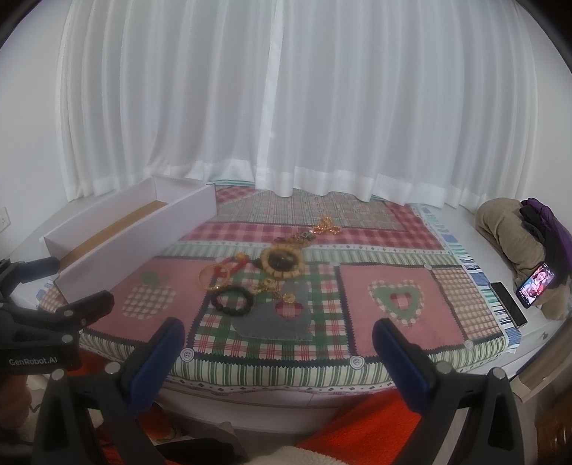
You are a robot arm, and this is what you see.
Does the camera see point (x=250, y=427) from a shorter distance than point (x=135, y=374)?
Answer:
Nope
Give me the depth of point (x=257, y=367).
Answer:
270 millimeters
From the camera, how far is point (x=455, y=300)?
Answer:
386 millimeters
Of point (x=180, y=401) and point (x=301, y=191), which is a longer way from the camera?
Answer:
Point (x=301, y=191)
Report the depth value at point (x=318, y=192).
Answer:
809 millimeters
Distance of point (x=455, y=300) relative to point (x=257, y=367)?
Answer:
432 millimeters
